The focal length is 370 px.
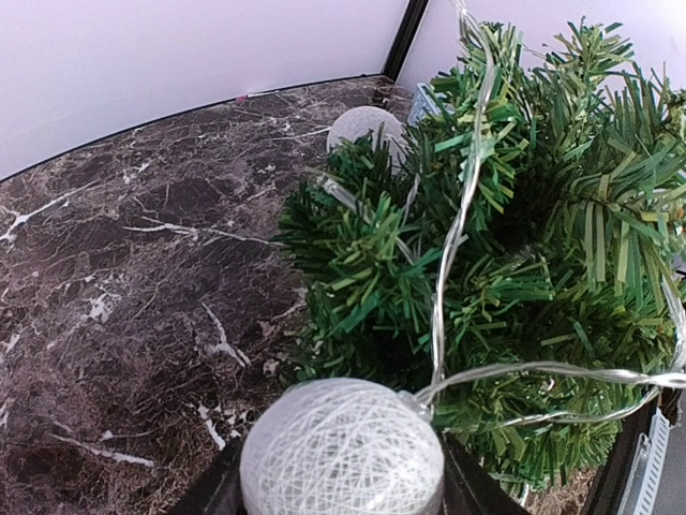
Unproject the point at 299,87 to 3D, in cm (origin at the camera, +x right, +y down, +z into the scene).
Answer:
(-6.2, -31.0, 61.6)

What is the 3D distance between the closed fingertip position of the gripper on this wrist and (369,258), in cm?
5.5

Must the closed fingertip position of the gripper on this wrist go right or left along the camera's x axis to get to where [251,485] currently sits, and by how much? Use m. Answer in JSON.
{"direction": "left", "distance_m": 0.020}

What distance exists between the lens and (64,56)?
312 millimetres

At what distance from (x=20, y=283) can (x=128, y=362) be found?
5.67 inches

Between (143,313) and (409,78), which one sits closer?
(143,313)

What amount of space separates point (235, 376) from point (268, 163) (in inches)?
10.84

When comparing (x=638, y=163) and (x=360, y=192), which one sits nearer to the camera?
(x=638, y=163)

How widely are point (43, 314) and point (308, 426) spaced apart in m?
0.31

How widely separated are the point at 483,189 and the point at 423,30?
0.83 meters

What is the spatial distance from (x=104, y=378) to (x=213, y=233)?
0.586 feet

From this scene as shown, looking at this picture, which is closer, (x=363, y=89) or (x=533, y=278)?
(x=533, y=278)

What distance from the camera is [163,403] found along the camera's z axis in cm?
24.5

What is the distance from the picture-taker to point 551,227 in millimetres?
90

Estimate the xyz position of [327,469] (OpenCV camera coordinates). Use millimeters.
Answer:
(-1, 41, 63)

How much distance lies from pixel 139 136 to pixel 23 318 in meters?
0.28

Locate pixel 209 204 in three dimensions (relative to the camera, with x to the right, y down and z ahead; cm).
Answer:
(-13.6, -5.9, 38.3)

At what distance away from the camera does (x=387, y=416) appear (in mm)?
71

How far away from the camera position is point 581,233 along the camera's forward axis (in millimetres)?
75

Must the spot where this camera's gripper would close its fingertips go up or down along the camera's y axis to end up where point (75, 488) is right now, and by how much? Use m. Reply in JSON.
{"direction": "down", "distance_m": 0.111}

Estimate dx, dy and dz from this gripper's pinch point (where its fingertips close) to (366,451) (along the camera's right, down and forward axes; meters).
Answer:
(0.004, -0.016, -0.026)

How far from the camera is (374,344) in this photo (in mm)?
113

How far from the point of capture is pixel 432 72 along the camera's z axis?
75.8cm

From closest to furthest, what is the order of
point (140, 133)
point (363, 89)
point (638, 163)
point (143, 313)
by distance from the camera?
point (638, 163) < point (143, 313) < point (140, 133) < point (363, 89)

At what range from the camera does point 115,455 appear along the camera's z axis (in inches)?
8.20

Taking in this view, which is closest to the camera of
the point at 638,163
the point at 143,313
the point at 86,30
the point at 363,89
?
the point at 638,163

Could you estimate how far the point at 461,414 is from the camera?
0.295 ft
